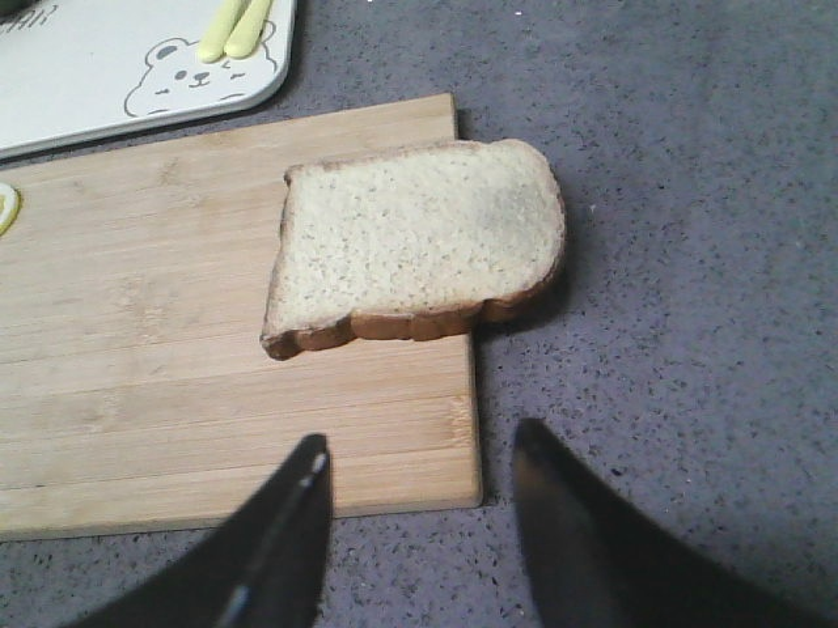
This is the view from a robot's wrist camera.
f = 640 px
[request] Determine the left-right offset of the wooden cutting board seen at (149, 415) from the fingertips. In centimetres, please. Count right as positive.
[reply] -12.4
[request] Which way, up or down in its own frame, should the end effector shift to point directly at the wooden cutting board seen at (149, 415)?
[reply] down
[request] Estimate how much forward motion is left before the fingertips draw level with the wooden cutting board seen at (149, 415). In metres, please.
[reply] 0.157
